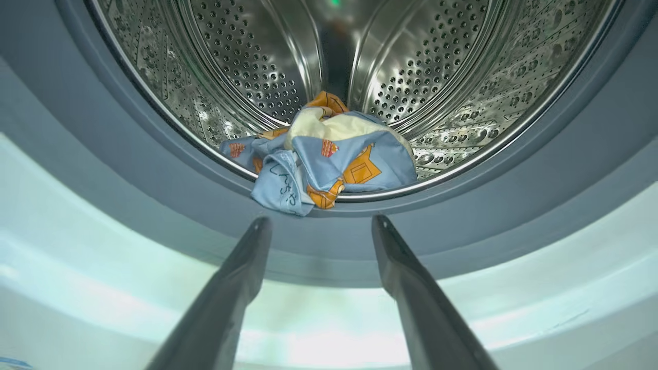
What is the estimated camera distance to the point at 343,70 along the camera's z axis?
419 millimetres

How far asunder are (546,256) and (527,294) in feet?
0.112

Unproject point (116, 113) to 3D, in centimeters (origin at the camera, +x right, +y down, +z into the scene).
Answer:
(-11.9, -3.7, 14.1)

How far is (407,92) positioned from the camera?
46.3 cm

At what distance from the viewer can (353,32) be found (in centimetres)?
38.5

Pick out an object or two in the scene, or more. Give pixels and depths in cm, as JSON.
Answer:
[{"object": "clothes", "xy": [329, 153], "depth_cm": 24.2}]

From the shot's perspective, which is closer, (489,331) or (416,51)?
(489,331)

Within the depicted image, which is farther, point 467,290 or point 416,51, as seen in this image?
point 416,51

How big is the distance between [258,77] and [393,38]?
23.9cm

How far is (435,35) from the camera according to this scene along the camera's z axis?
1.330ft

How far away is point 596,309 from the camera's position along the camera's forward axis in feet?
0.486

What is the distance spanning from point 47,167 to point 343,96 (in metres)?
0.402

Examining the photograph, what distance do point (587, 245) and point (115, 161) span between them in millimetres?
258

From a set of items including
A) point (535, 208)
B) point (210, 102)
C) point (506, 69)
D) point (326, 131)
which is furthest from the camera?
point (210, 102)

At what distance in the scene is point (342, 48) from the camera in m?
0.399

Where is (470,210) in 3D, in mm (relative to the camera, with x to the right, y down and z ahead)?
(98, 22, 172)

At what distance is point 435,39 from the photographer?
410mm

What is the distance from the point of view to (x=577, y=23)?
0.263 metres
